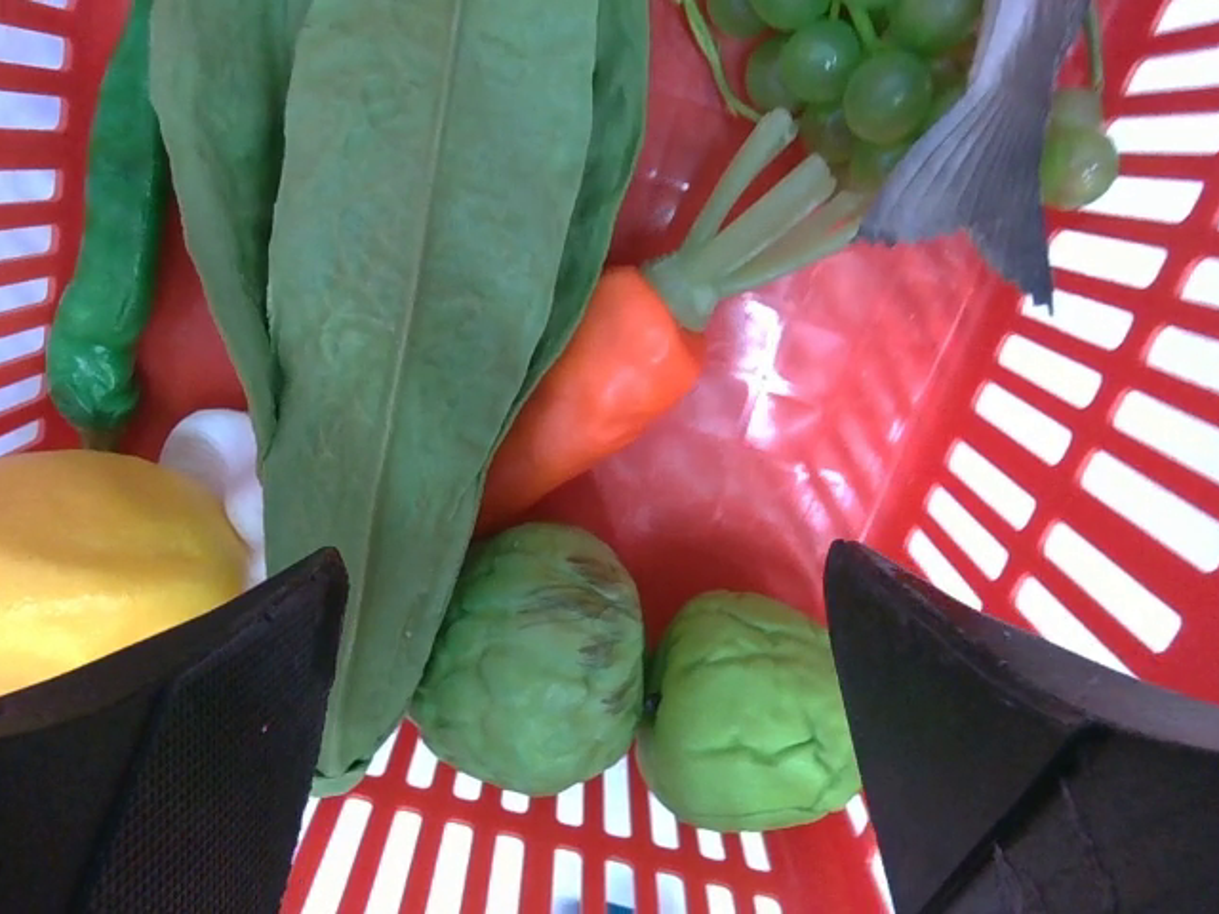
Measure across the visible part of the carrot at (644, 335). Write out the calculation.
Actual size ≈ 3.5 cm
Edge pixels: (597, 286), (693, 386)
Apparent size = √((693 - 597)² + (386 - 286)²) = 139 px
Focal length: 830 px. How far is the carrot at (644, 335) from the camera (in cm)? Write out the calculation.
Distance from the camera = focal length × actual size / apparent size = 830 × 3.5 / 139 = 20.9 cm
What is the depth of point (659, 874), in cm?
22.7
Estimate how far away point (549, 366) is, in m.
0.200
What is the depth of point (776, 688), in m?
0.213
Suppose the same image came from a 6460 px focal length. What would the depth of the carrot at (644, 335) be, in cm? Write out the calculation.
Distance from the camera = focal length × actual size / apparent size = 6460 × 3.5 / 139 = 162.7 cm
